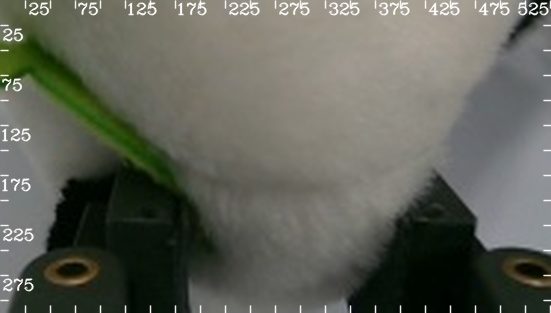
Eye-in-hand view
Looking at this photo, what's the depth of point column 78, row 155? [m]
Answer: 0.097 metres
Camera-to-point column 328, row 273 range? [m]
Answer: 0.091 metres
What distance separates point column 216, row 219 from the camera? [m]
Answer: 0.087 metres
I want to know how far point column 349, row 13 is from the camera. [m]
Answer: 0.088 metres
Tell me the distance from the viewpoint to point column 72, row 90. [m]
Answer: 0.082 metres
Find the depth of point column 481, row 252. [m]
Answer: 0.081 metres
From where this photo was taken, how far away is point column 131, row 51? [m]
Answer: 0.084 metres
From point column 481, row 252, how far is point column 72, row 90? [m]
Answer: 0.055 metres
